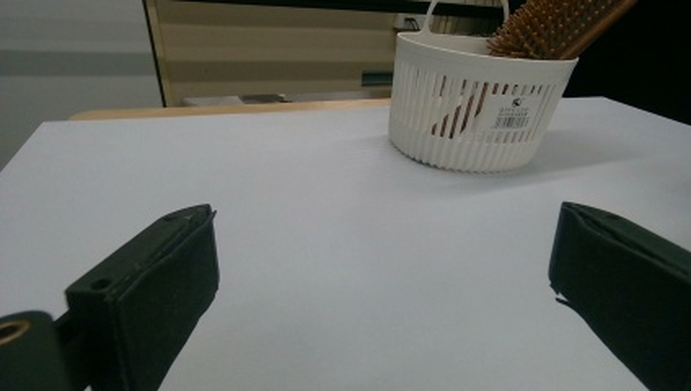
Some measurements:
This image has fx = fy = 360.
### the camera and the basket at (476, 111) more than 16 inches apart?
no

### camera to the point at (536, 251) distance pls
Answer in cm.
approx. 23.1 centimeters

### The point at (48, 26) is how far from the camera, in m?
approx. 1.053 meters

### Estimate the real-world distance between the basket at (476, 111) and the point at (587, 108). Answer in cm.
approx. 38.8 centimeters

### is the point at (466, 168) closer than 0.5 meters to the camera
yes

